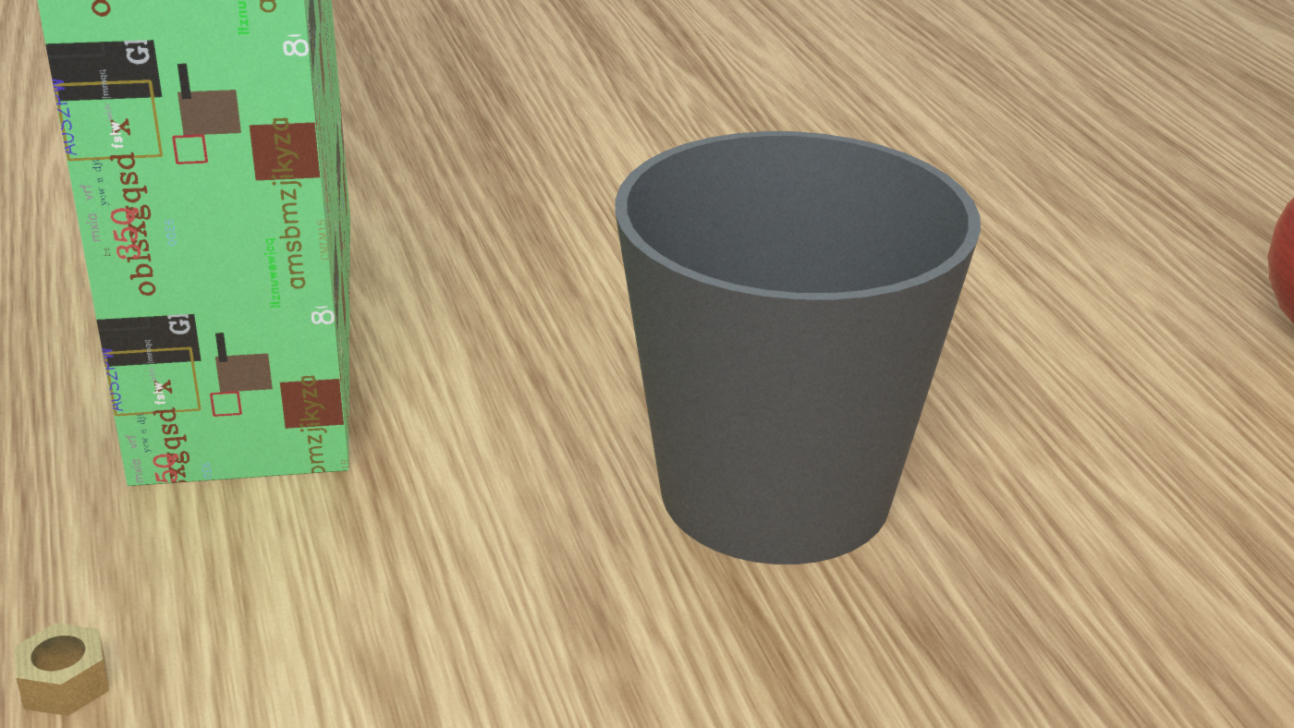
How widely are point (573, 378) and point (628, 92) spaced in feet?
0.720

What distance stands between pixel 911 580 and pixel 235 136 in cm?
20.5

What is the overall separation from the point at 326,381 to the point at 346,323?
6.1 cm

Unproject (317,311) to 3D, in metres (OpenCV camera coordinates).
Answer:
(-0.087, -0.014, 0.441)

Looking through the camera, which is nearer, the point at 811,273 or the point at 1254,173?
the point at 811,273

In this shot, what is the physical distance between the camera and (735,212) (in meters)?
0.461

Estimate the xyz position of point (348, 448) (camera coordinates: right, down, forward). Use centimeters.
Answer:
(-8.5, 2.4, 47.8)

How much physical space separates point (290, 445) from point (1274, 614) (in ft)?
0.867

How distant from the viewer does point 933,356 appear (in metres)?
0.415

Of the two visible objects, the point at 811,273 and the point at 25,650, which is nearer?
the point at 25,650

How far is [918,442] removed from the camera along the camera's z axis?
487 mm

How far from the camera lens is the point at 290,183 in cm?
42.0

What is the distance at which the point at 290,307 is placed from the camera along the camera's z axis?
43.9 cm

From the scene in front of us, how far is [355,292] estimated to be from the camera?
55.5 centimetres

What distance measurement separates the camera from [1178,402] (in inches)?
20.01

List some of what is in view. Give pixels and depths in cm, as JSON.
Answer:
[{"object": "nut", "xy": [54, 657], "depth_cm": 39.9}]

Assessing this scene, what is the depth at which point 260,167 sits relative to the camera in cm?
41.7
